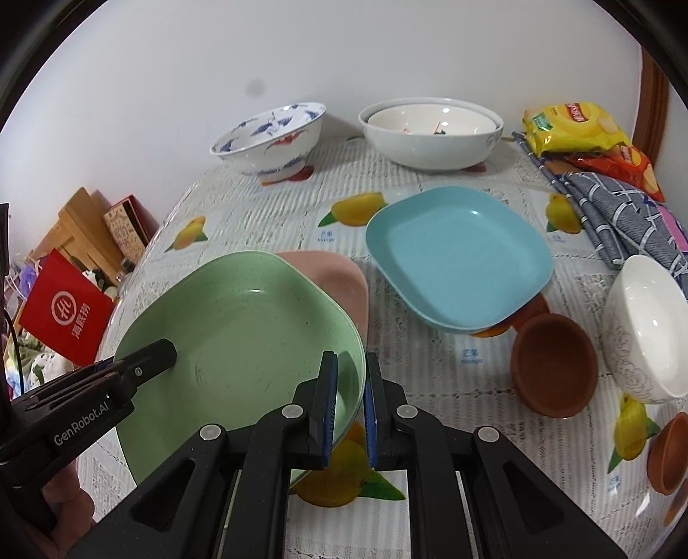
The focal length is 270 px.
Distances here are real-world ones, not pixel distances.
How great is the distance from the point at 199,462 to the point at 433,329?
0.170 metres

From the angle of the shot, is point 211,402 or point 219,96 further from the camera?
point 219,96

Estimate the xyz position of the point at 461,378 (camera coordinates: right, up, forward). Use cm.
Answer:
(7.5, -5.7, 16.1)

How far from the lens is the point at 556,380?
13.0 centimetres

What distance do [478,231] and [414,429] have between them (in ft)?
0.679

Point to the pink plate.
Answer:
(336, 275)

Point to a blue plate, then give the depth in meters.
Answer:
(460, 257), 0.210 meters

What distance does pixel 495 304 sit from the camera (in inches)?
7.05

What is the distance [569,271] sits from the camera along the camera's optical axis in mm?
187

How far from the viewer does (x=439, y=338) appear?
0.181m

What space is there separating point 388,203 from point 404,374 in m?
0.177

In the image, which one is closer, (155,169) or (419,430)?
(419,430)

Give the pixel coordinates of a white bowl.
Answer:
(645, 326)

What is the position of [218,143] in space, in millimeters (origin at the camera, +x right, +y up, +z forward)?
(-204, 232, 327)

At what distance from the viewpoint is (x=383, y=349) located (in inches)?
7.25

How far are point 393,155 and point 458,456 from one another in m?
0.309

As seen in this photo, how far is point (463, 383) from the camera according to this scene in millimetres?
159

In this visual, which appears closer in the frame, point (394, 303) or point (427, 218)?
point (394, 303)

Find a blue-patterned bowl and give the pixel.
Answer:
(270, 137)

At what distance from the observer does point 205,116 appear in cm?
37.8

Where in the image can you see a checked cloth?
(610,214)

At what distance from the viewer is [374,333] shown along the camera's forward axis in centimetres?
19.3
